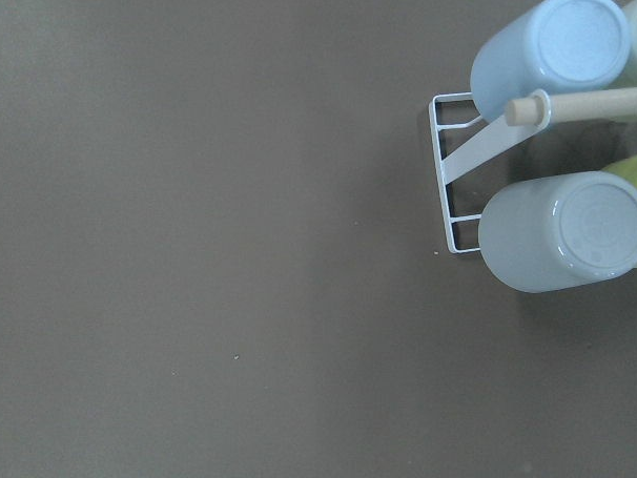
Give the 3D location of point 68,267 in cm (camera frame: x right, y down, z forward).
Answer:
(-20.0, 2.3, 39.4)

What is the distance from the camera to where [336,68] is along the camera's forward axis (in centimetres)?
41.4

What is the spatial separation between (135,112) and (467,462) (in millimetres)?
393

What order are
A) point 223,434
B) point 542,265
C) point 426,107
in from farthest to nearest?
point 426,107 → point 223,434 → point 542,265

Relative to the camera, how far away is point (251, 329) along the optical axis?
0.395 m

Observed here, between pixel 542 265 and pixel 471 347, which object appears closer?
pixel 542 265

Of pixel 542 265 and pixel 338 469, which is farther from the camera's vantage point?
pixel 338 469

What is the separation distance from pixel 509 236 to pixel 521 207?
0.063 feet

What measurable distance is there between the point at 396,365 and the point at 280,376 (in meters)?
0.095

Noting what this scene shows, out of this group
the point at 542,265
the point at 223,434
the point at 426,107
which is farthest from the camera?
the point at 426,107

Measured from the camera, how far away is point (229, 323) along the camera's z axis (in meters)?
0.395

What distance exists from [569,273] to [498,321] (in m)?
0.158

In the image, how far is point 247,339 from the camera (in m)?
0.394

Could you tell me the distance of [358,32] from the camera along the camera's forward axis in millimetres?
417

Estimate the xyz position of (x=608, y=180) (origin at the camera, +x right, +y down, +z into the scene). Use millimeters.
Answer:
(149, -30, 250)

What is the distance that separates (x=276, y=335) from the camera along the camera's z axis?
1.297 ft

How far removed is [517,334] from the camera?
402 mm

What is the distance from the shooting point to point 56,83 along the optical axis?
1.328ft

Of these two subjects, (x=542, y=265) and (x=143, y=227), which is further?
(x=143, y=227)

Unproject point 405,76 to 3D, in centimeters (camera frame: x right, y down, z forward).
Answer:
(7.4, -13.9, 41.5)

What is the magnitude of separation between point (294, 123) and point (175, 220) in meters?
0.127

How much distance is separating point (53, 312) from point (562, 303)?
16.33 inches

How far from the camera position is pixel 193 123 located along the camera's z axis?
406mm
